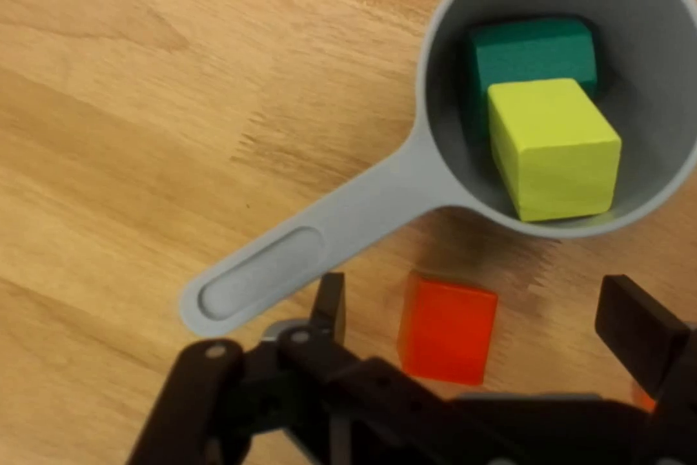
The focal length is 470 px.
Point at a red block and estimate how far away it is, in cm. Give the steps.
Location: (449, 333)
Opposite edges: (435, 380), (454, 280)
Span in pixels = sqrt((454 - 435)**2 + (380 - 280)**2) = 102 px
True span ~ 3.5 cm
Depth = focal length * true span / span in pixels = 470 * 3.5 / 102 = 16.1 cm
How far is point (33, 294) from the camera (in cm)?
18.8
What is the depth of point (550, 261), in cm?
19.4
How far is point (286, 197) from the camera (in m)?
0.19
